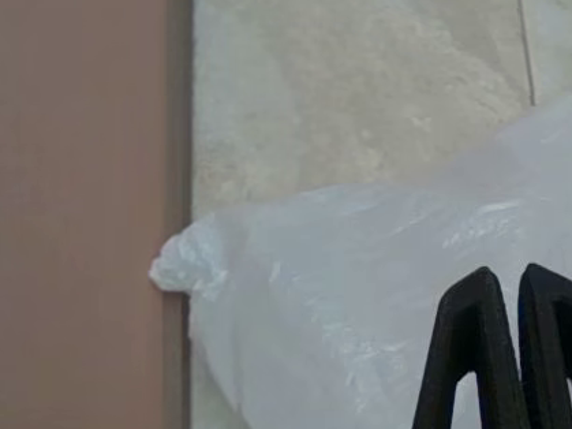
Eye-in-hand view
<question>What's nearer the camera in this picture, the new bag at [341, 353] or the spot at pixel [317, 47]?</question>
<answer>The new bag at [341, 353]</answer>
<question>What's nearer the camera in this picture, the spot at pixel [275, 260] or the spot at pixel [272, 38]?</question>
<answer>The spot at pixel [275, 260]</answer>
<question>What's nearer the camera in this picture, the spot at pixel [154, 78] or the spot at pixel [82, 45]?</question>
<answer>The spot at pixel [82, 45]</answer>
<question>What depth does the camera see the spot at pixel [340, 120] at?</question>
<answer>Around 80.9 cm</answer>
